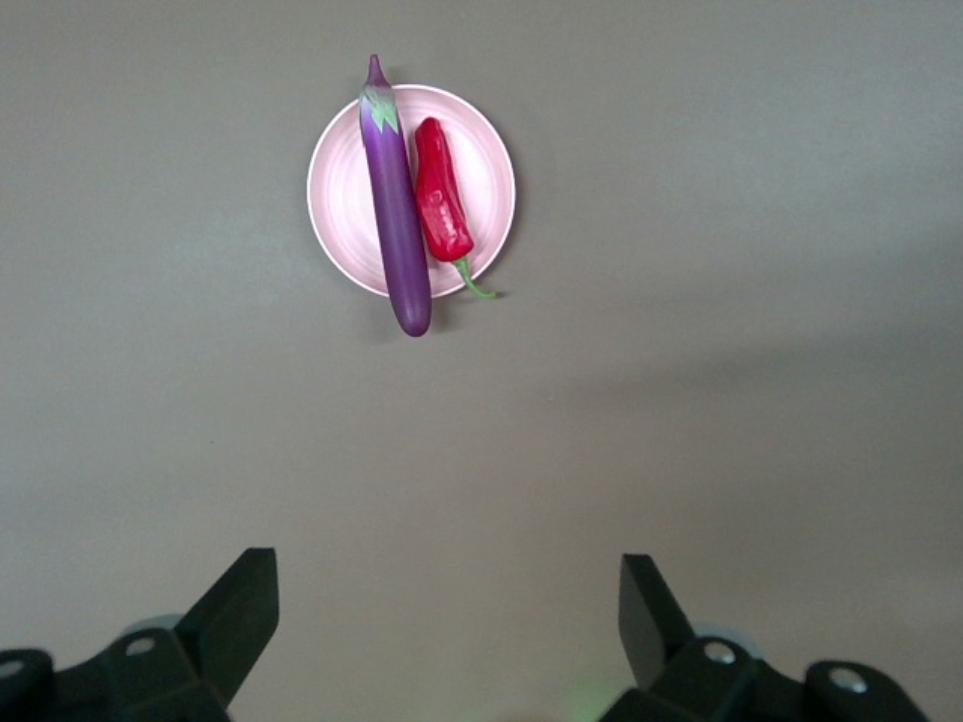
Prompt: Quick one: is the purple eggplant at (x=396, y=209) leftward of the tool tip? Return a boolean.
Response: True

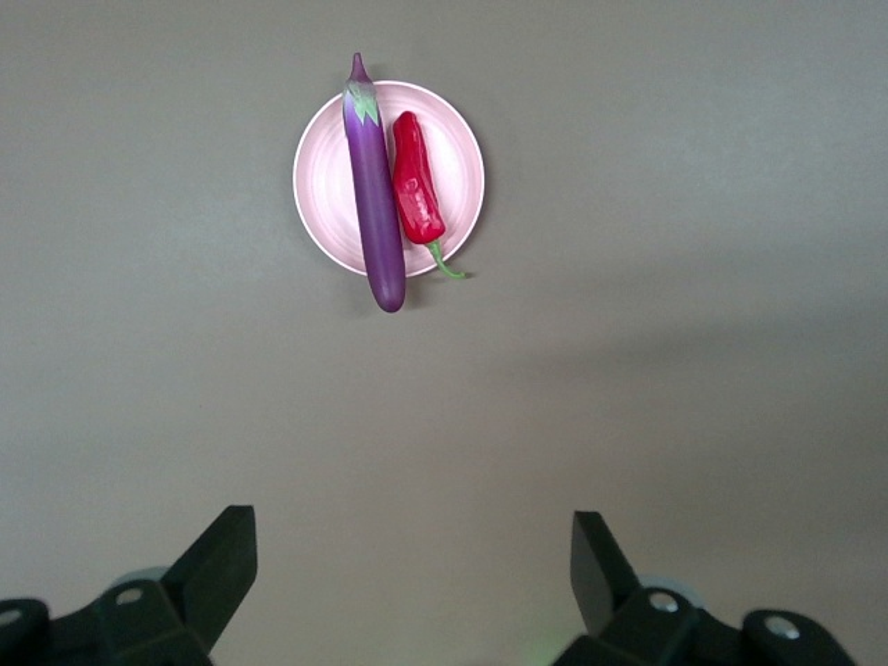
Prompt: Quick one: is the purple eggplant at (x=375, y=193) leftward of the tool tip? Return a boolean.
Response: True

